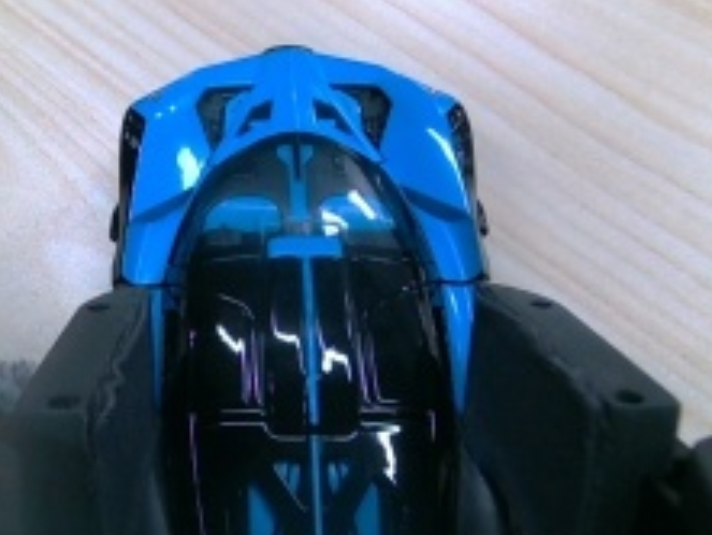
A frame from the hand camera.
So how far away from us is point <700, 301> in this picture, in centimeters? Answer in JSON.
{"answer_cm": 15.2}
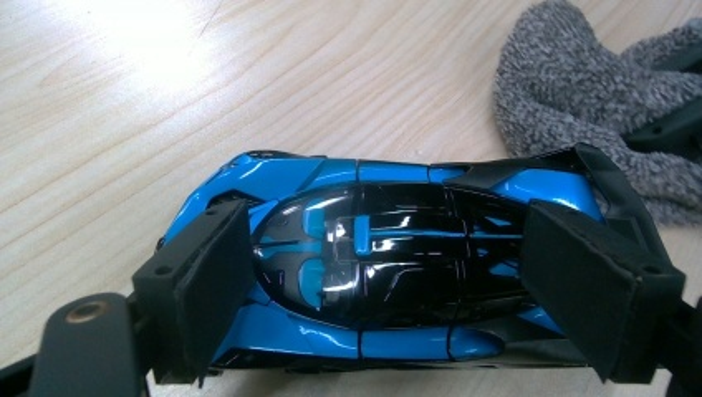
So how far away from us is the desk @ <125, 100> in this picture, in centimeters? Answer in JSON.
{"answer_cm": 15.5}
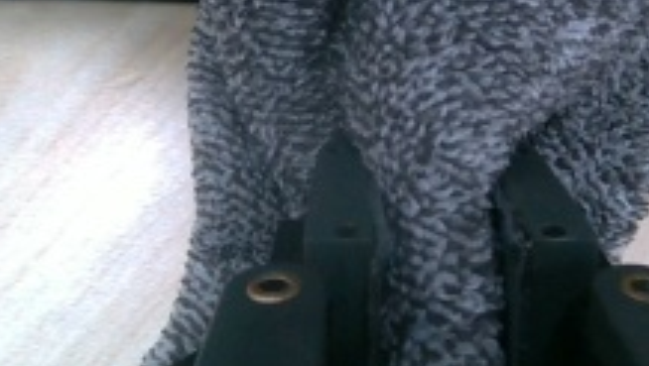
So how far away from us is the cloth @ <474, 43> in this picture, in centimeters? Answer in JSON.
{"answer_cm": 7.6}
